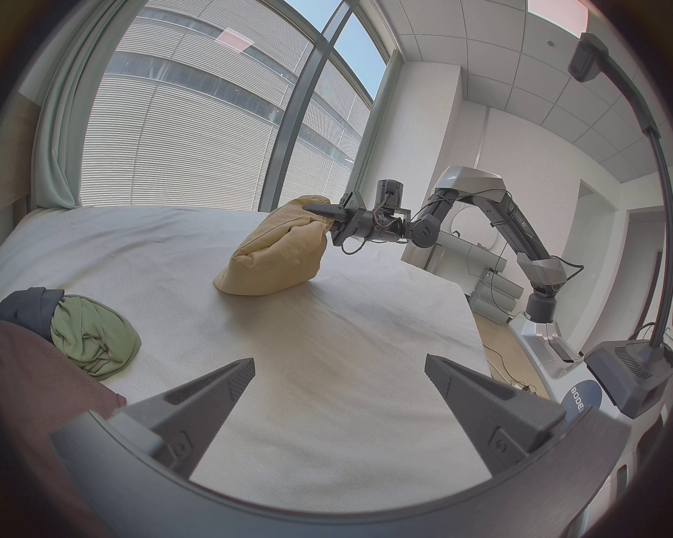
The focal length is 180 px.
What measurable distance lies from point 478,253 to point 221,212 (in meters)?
2.698

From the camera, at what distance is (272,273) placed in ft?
0.988

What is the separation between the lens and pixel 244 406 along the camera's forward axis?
0.495ft

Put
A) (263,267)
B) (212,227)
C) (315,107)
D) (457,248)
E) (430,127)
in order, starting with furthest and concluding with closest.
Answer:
(457,248), (430,127), (315,107), (212,227), (263,267)

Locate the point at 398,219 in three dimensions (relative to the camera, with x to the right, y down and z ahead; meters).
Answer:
(0.133, -0.107, 0.368)

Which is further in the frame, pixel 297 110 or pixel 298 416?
pixel 297 110

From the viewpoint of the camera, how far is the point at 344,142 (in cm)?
173.8

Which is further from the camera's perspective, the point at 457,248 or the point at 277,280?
the point at 457,248

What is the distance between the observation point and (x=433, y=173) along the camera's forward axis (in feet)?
5.753

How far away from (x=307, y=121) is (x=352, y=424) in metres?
1.844

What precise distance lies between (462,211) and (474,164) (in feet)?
2.410

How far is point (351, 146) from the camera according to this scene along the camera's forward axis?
72.83 inches

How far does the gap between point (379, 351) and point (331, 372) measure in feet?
0.349

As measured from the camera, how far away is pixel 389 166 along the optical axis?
188.5 cm

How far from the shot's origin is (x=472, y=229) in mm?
2134

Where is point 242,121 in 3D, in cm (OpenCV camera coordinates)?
(-65.4, -102.8, 95.1)

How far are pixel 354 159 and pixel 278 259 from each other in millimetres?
2071

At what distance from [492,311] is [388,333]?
2.391 m

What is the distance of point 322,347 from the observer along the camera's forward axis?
0.272 metres

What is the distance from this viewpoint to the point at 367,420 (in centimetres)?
17.6

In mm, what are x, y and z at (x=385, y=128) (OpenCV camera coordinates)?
(587, -1698, 1797)

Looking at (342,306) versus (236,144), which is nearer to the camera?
(342,306)

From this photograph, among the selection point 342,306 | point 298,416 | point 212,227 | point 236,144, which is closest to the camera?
point 298,416
